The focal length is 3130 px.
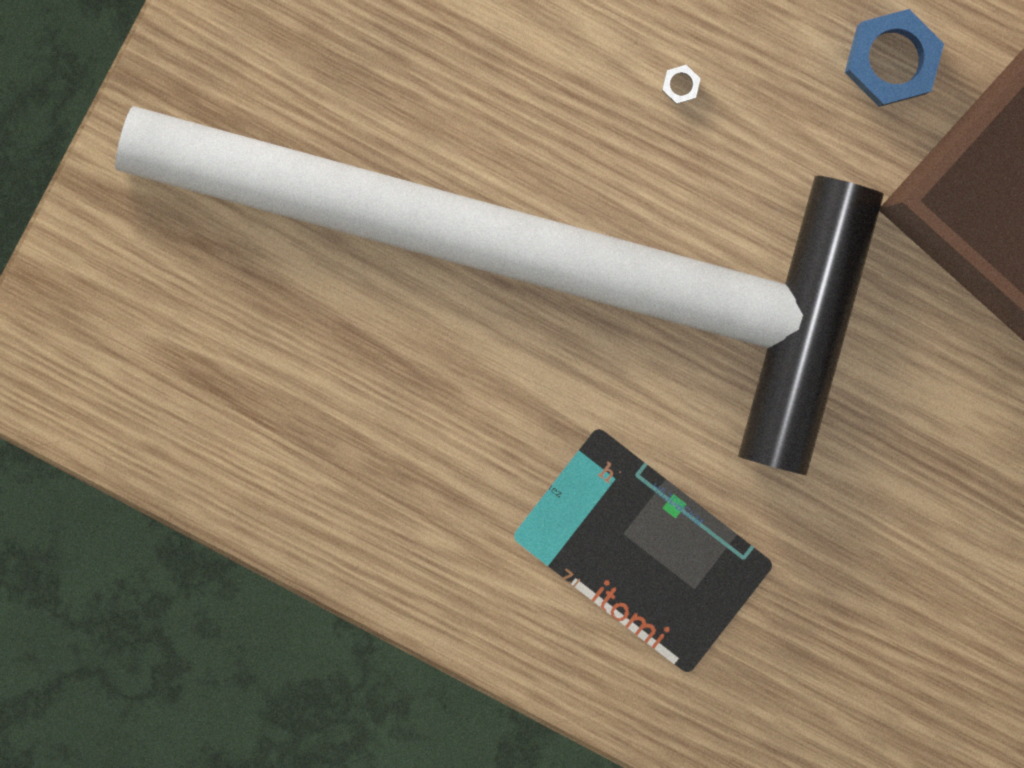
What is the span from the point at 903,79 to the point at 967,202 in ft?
0.173

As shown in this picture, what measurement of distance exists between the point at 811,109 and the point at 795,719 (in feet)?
0.764

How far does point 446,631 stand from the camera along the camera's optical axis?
119.4 centimetres

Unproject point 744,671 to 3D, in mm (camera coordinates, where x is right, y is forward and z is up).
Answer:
(89, 1194, -110)

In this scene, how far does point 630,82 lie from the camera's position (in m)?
1.190

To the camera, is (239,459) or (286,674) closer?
(239,459)

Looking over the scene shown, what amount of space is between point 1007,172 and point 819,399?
4.50 inches

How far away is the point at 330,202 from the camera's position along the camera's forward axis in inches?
45.90

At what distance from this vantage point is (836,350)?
3.844 ft

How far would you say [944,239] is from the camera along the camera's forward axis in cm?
111.6

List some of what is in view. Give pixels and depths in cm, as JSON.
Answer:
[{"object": "card", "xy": [643, 550], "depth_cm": 119.3}, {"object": "hammer", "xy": [564, 257], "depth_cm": 116.6}]

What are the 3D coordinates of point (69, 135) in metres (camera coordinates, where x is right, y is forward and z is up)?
(-0.271, 1.917, 0.152)

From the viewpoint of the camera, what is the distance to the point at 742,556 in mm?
1193

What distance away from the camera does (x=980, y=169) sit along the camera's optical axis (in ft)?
3.897

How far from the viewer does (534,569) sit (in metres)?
1.194

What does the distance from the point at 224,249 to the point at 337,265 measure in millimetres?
43

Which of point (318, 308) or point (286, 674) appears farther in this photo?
point (286, 674)
